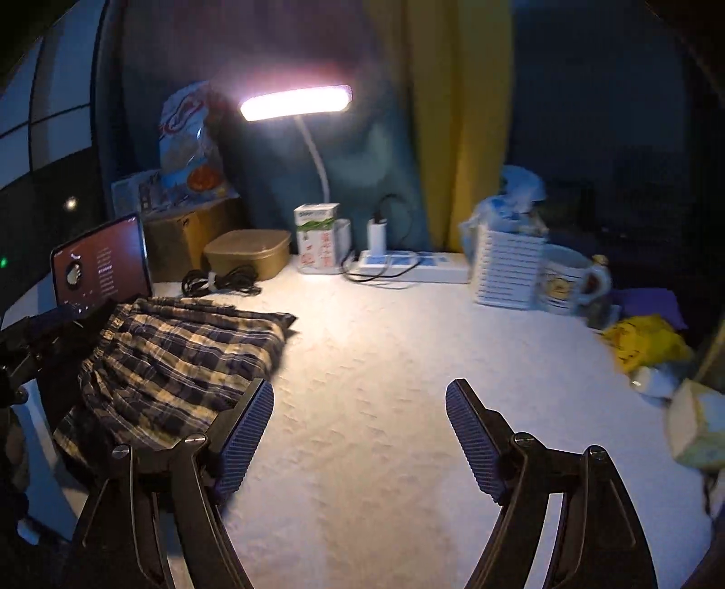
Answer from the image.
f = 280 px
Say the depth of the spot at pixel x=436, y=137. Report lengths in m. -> 0.348 m
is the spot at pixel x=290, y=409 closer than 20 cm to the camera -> no
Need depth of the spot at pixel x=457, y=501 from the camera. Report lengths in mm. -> 168 mm
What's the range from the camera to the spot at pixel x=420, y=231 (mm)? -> 454 mm
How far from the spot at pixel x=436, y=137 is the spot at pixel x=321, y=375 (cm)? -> 36.7 cm
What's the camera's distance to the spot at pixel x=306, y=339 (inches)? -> 13.3 in
